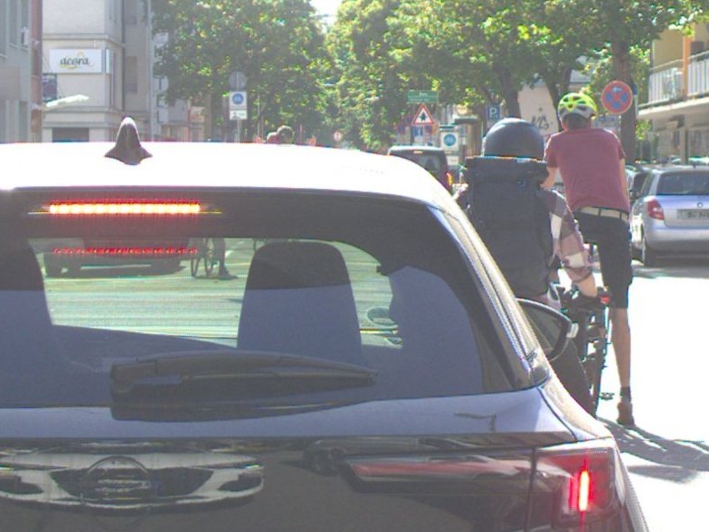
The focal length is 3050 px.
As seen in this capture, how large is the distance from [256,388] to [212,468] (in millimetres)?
170

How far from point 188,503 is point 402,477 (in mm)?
356

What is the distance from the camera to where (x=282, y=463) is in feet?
15.0

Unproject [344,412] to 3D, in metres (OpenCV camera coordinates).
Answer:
(-0.02, 0.23, 4.75)

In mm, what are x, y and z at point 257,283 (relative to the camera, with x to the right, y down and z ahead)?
(-154, 29, 4880)

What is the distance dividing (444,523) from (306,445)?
236 mm

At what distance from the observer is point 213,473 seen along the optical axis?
463 cm

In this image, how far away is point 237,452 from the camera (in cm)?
460

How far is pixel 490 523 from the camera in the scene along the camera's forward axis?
180 inches

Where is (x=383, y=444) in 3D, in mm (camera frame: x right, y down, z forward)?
(44, 274, 4739)

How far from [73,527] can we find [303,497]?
0.35m

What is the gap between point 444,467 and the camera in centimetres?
457

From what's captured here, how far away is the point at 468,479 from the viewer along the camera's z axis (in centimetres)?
456

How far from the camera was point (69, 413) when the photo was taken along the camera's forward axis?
462 cm

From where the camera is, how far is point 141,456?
15.0 ft

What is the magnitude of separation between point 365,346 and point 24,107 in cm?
7245

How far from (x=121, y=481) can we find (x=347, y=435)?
0.39 metres

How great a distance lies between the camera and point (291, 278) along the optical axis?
4.98m
